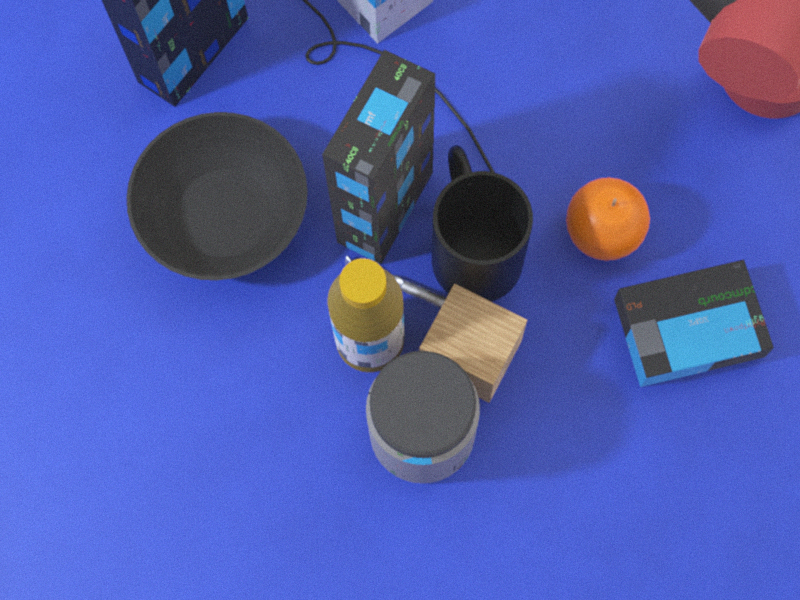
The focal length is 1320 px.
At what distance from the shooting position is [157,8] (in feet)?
3.008

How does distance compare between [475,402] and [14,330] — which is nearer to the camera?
[475,402]

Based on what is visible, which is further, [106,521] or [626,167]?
[626,167]

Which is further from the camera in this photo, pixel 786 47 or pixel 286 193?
pixel 286 193

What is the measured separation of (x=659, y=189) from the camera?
1010mm

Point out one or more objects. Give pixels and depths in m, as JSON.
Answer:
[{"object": "jar", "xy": [422, 416], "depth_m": 0.858}]

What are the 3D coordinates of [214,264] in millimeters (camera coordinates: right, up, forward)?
(-138, 26, 984)

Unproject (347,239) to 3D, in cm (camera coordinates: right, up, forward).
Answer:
(-3.9, 4.5, 97.9)

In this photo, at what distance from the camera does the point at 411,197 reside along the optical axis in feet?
3.217

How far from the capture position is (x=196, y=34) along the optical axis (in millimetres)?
993

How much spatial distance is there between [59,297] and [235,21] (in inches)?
10.09

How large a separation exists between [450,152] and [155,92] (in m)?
0.250

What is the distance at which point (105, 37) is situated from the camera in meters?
1.055

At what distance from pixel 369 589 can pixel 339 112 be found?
367mm

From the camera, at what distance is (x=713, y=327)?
3.108ft

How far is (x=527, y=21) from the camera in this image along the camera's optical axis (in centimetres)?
105.5

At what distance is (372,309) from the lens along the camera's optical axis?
85.9cm

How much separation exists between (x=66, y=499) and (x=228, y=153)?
0.933 feet
